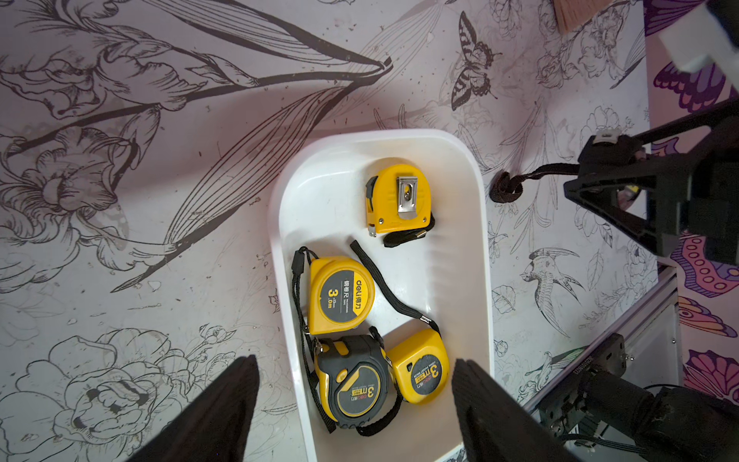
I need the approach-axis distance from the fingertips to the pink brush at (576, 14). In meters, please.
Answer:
Close to 0.315 m.
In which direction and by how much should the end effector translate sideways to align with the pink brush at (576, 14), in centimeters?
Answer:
Should be 25.8 cm right.
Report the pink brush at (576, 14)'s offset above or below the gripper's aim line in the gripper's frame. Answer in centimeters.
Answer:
It's 16.0 cm up in the gripper's frame.
